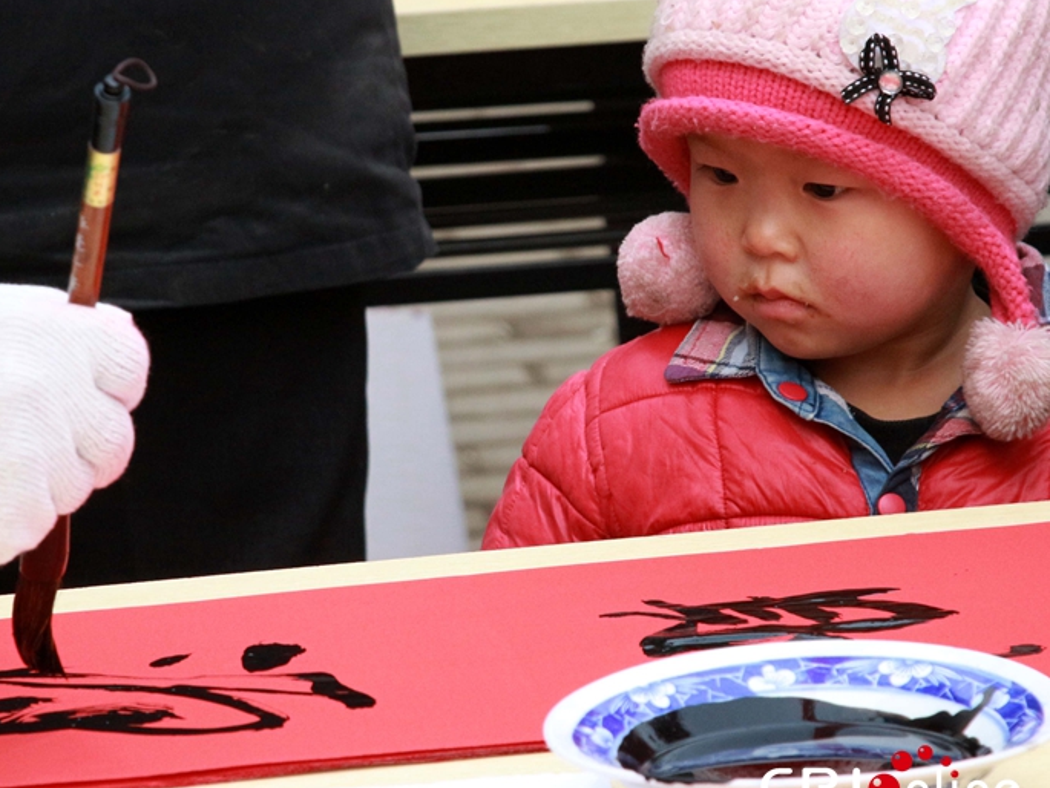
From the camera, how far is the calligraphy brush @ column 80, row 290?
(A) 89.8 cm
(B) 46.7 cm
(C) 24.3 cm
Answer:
(A)
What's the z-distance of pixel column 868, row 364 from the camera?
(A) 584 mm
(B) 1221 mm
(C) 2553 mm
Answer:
(B)
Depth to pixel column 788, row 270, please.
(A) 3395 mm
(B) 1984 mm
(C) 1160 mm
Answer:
(C)
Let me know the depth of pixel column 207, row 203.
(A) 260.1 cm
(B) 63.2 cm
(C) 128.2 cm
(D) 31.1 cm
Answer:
(C)
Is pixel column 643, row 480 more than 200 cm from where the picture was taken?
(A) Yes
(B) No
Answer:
(B)
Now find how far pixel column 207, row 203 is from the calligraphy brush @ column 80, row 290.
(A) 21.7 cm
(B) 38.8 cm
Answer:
(B)
